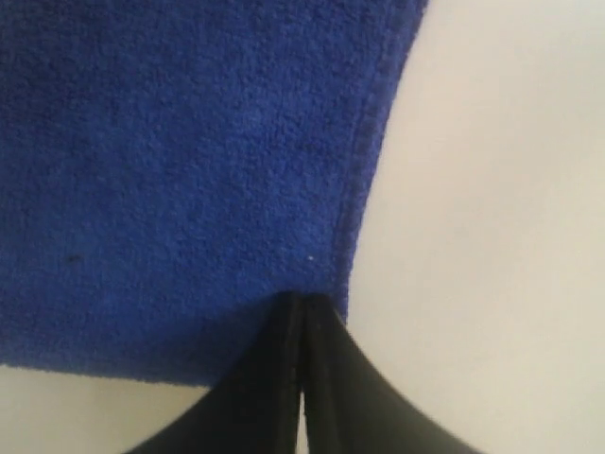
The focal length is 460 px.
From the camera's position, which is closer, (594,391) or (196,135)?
(196,135)

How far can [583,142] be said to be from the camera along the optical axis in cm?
12.1

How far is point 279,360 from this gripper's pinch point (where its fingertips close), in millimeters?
37

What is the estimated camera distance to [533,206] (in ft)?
0.405

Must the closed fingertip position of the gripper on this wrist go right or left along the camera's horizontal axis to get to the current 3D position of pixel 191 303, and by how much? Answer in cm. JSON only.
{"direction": "left", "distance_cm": 2.7}

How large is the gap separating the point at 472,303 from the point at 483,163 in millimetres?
39

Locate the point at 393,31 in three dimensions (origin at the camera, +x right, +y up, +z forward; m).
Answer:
(0.021, 0.039, 0.105)

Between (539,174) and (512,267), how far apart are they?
26mm

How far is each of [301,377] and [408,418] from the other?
1.33 inches

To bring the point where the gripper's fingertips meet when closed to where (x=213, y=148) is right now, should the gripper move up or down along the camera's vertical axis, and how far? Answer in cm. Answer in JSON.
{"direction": "up", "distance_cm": 4.5}

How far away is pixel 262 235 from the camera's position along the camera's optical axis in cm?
11.4

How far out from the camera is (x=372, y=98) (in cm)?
10.8

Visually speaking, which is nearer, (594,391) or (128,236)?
(128,236)

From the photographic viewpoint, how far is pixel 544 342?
13.5cm

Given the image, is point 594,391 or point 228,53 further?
point 594,391

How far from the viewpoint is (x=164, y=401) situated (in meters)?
0.123

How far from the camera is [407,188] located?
117 mm

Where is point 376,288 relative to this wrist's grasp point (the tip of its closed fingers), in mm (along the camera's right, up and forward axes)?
(20, 10, 3)

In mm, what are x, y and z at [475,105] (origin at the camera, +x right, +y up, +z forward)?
(42, 25, 114)

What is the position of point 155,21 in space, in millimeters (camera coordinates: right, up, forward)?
(-31, 39, 100)

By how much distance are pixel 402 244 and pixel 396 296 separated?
0.015 metres

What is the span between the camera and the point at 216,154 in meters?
0.109

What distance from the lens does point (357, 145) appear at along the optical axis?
4.36 inches

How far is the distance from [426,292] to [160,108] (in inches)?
3.23

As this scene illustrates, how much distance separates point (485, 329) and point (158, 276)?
9.0cm
